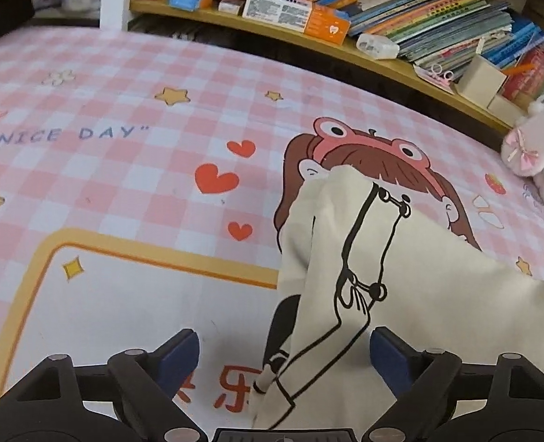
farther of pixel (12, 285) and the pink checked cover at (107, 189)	the pink checked cover at (107, 189)
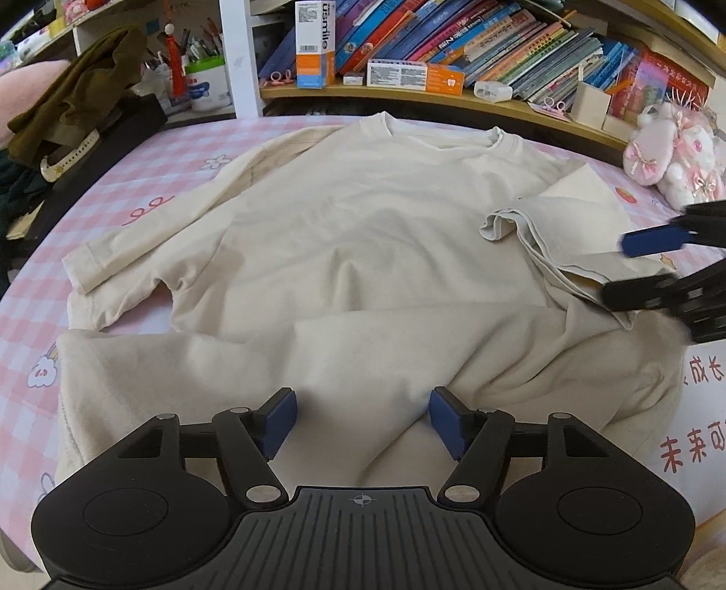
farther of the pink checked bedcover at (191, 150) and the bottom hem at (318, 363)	the pink checked bedcover
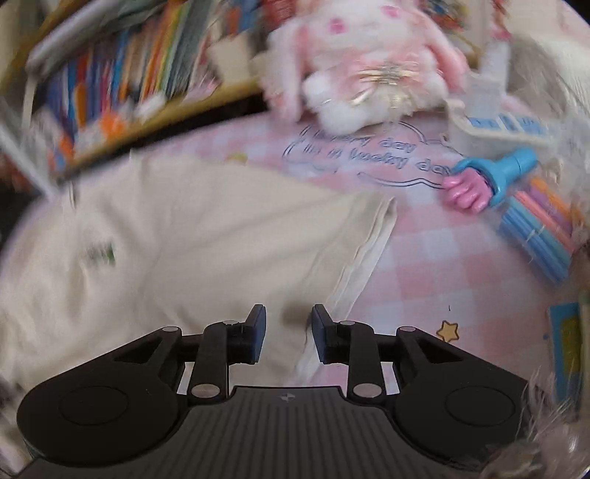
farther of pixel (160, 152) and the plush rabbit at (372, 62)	pixel (160, 152)
